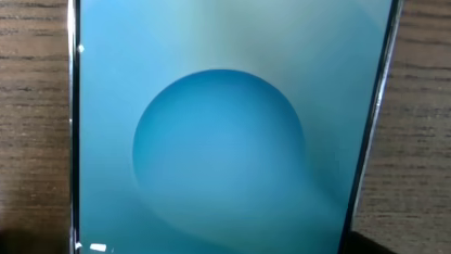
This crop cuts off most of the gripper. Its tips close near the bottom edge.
<question>How far sideways must you move the gripper to be aligned with the phone located at (231, 35)? Report lengths in centimeters. Count right as positive.</question>
<answer>+1.3</answer>
<question>From where this photo was taken, how far away is the phone located at (231, 35)? Report lengths in centimeters.</question>
<answer>7.8</answer>
<question>What is the vertical displacement of the phone located at (231, 35) from the gripper axis in the gripper frame? Report lengths in centimeters. Count up as positive.</question>
<answer>+5.6</answer>
